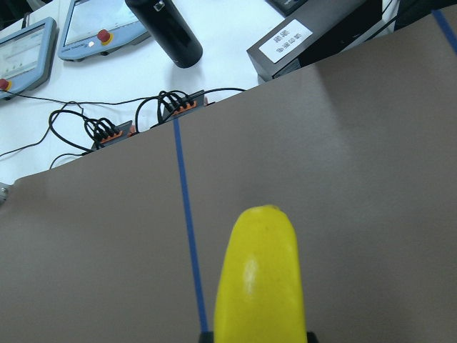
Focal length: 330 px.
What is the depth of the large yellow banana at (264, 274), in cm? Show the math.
Physical span ~ 3.5 cm
Edge pixels: (221, 274), (299, 274)
Span in pixels = 299 - 221 = 78 px
Distance = focal length * physical span / span in pixels = 330 * 3.5 / 78 = 14.8 cm
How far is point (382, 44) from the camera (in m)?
0.450
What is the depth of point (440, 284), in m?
0.335
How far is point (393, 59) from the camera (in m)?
0.437
